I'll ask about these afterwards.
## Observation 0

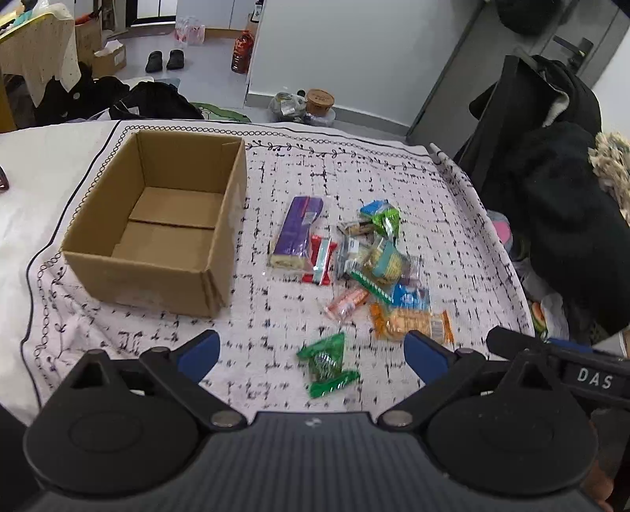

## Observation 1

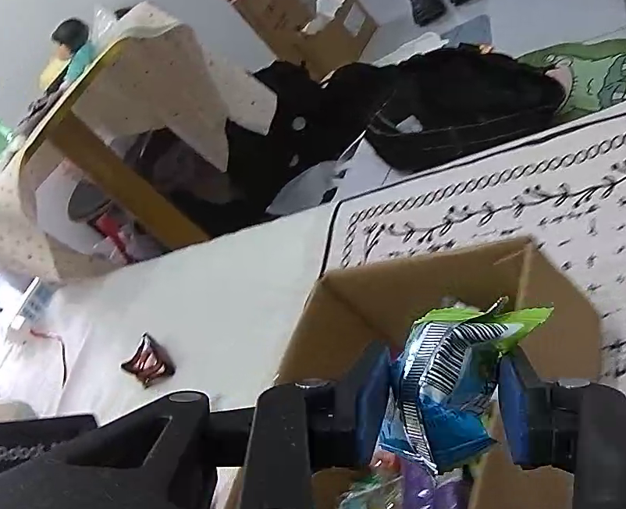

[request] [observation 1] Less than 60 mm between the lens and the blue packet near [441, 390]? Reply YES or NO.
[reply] NO
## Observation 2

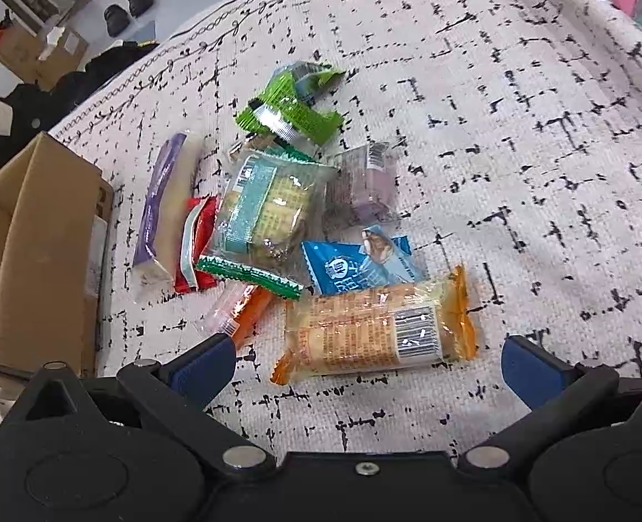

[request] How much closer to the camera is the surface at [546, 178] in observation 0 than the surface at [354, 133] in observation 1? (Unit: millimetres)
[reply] 1086
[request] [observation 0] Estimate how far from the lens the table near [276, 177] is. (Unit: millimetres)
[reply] 436
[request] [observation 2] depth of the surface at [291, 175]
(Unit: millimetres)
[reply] 219
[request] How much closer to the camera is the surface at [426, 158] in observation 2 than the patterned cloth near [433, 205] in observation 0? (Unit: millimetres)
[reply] 256
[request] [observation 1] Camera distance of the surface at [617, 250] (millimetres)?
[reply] 325
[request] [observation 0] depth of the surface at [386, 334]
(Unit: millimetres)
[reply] 319
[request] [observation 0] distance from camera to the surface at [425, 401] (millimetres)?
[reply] 66
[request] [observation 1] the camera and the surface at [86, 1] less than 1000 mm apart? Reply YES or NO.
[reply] NO
